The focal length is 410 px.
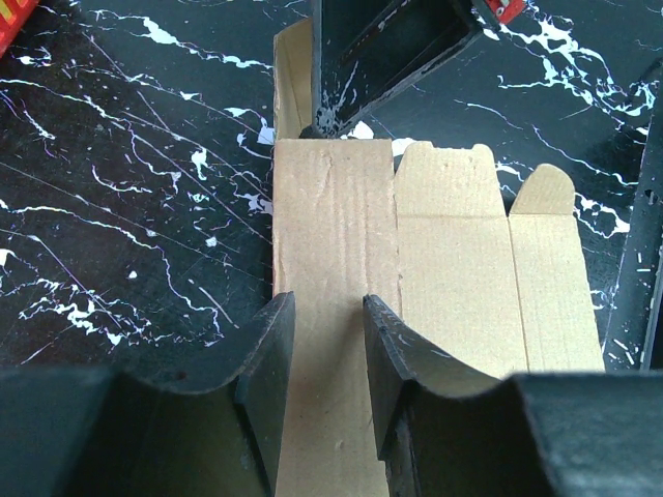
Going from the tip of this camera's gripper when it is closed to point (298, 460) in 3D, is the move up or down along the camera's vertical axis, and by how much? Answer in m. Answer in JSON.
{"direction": "down", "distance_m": 0.053}

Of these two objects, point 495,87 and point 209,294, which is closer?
point 209,294

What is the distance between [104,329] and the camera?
22.6 centimetres

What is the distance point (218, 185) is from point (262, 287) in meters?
0.071

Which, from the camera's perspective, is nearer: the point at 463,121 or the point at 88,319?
the point at 88,319

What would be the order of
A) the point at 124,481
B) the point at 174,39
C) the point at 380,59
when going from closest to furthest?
the point at 124,481, the point at 380,59, the point at 174,39

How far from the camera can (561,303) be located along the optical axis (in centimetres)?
26.0

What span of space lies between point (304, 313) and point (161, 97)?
197 mm

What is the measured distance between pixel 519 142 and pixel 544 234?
0.070m

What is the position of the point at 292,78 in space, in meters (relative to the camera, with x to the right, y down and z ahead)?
(-0.021, -0.090, 0.209)

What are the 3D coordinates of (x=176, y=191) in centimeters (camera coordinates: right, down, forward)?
(-9.7, -3.8, 25.1)

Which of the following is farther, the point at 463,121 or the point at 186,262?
the point at 463,121

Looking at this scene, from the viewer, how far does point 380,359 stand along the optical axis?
11.3 centimetres

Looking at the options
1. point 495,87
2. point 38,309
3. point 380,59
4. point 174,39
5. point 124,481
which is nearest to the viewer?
point 124,481

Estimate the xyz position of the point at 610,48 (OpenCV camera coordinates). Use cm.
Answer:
(22.3, -16.4, 32.2)

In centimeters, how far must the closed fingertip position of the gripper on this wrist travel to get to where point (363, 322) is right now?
1.5

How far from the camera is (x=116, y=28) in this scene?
0.273 meters

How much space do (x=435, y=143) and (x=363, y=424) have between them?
0.204m

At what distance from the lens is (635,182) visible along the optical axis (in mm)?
293

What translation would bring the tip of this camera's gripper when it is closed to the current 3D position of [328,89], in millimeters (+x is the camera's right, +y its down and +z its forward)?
(0, -87, 18)

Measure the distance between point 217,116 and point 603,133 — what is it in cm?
28.2

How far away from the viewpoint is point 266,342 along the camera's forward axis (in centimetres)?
10.1

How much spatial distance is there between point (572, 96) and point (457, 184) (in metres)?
0.127

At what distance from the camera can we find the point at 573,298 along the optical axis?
26.2 centimetres

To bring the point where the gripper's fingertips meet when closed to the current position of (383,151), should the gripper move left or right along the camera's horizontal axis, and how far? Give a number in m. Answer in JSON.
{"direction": "right", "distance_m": 0.023}

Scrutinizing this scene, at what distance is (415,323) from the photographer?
245 mm

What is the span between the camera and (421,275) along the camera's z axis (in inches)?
9.95
